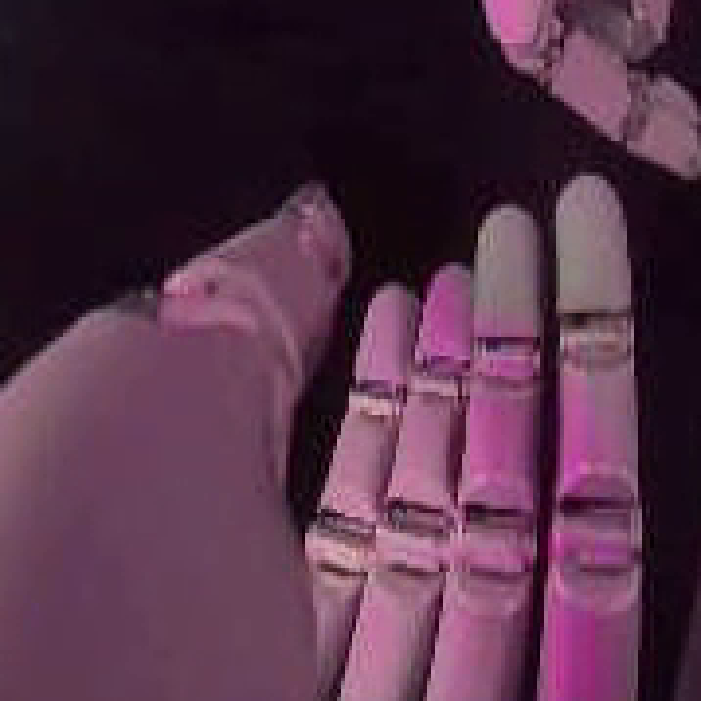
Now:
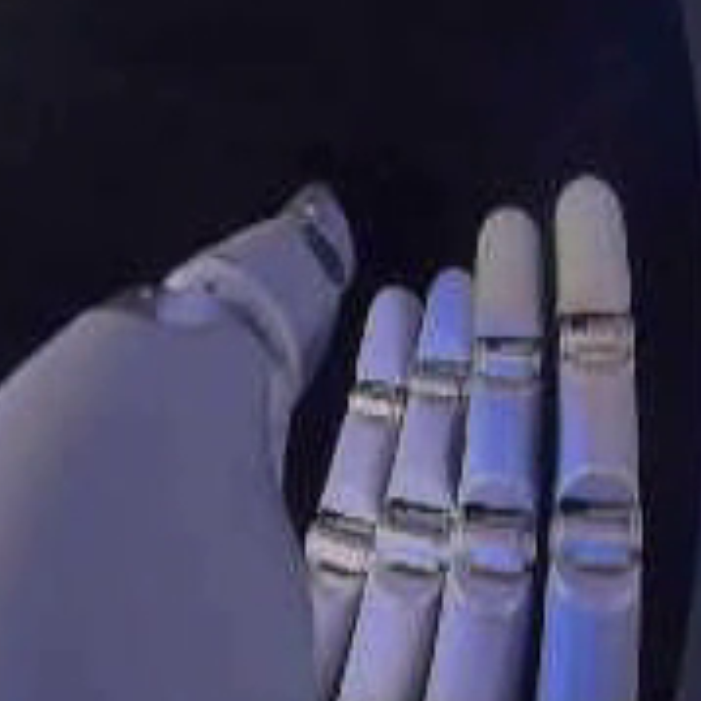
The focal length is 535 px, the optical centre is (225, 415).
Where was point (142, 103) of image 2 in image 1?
[172, 81]
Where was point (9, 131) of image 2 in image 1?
[39, 106]
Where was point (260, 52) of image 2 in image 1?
[289, 33]
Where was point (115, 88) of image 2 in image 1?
[145, 65]
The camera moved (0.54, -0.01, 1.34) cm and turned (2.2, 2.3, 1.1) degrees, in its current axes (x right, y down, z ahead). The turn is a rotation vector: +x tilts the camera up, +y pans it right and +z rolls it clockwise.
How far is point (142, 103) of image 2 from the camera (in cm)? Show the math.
Match in image 1: (172, 81)
Lens distortion: too large to triangulate
Estimated depth: about 69.0 cm
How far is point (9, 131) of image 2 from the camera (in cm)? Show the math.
Match in image 1: (39, 106)
Lens distortion: too large to triangulate
Estimated depth: about 80.4 cm
